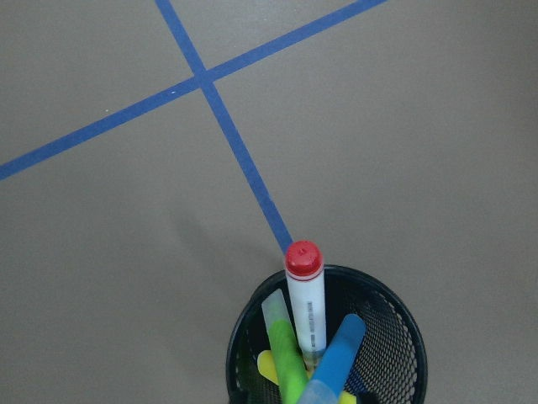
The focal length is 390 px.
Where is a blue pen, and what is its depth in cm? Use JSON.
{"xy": [332, 363], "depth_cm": 19.0}
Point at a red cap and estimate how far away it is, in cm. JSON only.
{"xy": [303, 258], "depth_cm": 14.9}
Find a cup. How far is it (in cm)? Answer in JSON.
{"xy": [403, 320], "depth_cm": 18.0}
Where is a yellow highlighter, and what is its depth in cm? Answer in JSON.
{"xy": [267, 366], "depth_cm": 22.0}
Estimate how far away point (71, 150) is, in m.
0.281
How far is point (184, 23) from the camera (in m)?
0.297
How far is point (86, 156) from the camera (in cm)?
28.0
